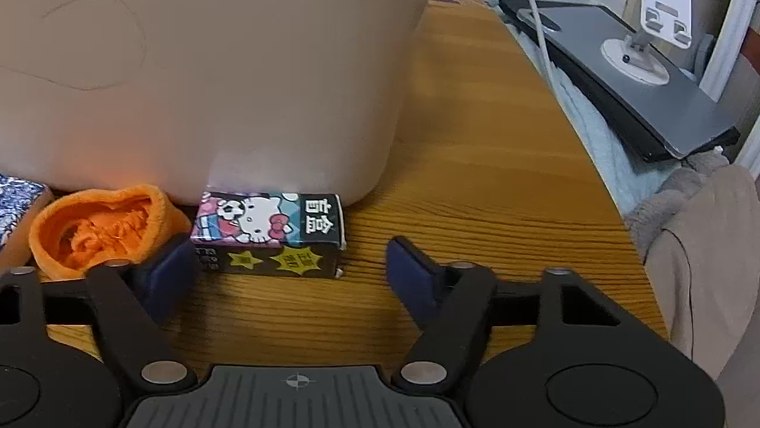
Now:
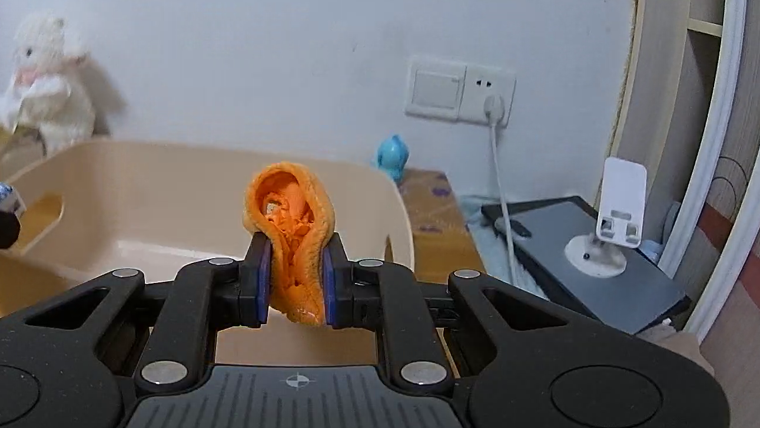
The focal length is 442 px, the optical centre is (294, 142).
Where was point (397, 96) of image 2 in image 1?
out of view
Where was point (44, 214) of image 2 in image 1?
out of view
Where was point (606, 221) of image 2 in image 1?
[651, 12]
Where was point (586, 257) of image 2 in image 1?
[625, 59]
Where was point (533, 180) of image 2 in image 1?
out of view
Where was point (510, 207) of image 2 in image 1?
[532, 2]
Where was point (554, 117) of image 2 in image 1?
out of view
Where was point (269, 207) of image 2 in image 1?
moved
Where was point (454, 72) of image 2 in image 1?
out of view
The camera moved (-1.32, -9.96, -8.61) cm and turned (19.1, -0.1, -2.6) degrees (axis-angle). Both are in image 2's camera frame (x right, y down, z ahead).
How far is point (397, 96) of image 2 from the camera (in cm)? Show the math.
Same point in image 1: out of view, so can't triangulate
Depth by eye ≈ 66.2 cm
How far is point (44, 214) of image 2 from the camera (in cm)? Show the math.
Same point in image 1: out of view, so can't triangulate
Depth by eye ≈ 47.4 cm
